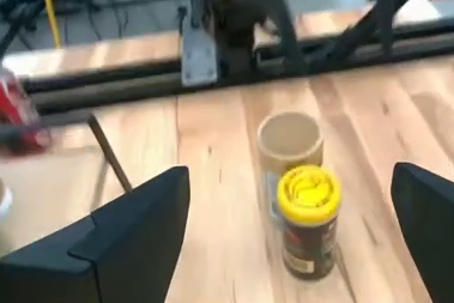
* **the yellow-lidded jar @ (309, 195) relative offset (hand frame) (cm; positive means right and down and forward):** 2.6, 10.0, 15.6
